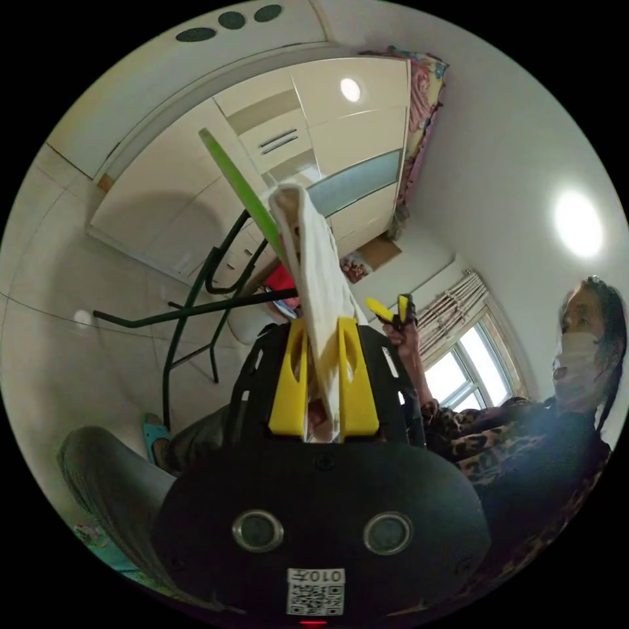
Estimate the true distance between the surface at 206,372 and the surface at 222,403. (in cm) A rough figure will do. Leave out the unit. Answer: 24
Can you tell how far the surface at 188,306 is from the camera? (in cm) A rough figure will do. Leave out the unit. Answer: 55
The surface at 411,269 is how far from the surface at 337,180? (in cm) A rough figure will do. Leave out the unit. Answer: 197
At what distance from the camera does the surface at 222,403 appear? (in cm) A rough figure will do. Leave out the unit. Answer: 105
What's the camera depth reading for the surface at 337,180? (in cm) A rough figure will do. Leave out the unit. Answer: 136
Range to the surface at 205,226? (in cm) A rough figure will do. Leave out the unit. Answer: 106
